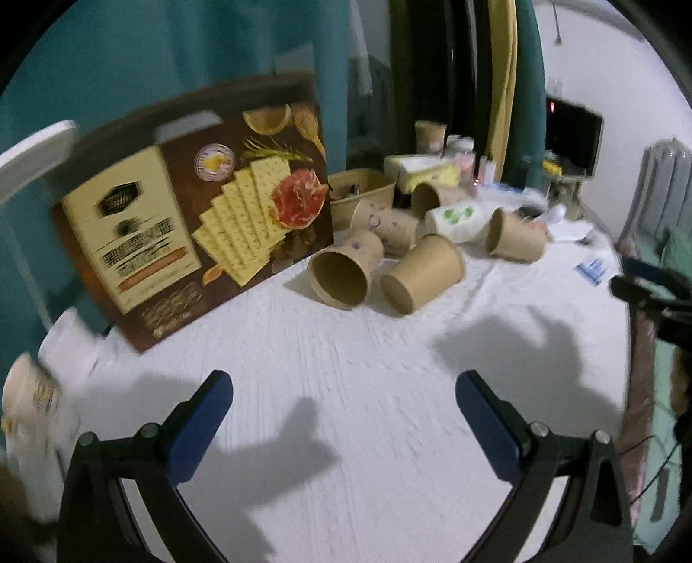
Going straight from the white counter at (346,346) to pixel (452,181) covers 37.8 cm.
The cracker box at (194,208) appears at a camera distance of 23.3 cm.
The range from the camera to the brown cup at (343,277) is 30.8 cm.
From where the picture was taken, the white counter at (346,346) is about 26.5 cm away.
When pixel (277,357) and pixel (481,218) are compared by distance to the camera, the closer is pixel (277,357).
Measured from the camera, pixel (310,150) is 29.2 cm away.
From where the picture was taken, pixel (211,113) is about 19.1 cm away.
